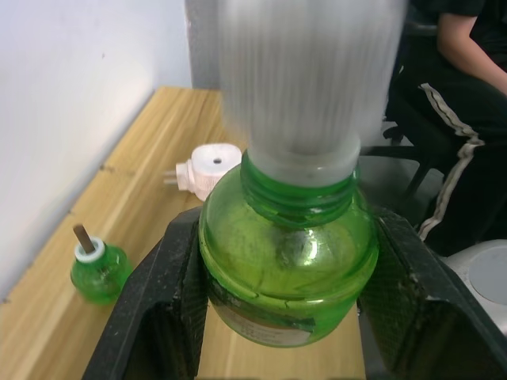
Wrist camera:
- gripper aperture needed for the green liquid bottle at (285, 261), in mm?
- 40 millimeters.
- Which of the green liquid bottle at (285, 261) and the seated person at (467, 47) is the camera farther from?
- The seated person.
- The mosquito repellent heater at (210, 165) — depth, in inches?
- 13.0 inches.
